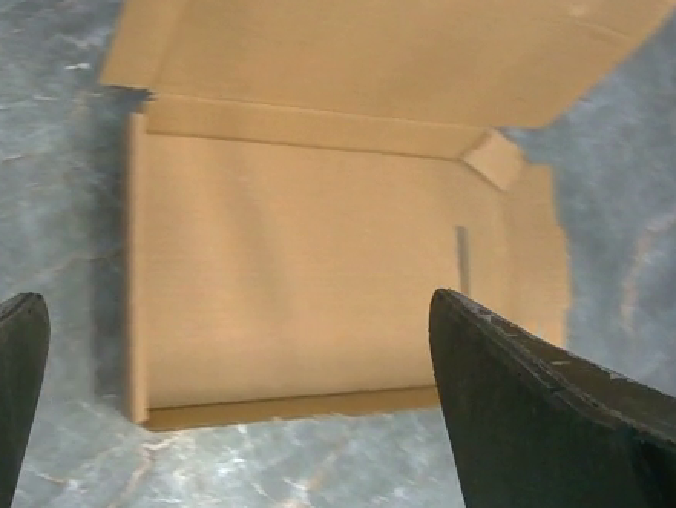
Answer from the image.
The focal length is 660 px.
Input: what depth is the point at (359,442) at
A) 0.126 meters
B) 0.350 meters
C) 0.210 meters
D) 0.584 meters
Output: B
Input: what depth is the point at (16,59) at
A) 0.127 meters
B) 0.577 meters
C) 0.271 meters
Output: C
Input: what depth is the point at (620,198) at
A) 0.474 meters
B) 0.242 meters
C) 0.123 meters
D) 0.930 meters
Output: A
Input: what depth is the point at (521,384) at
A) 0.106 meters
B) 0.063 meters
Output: A
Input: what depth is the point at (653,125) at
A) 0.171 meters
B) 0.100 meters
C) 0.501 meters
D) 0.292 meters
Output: C
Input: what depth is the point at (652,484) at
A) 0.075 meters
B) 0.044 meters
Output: A
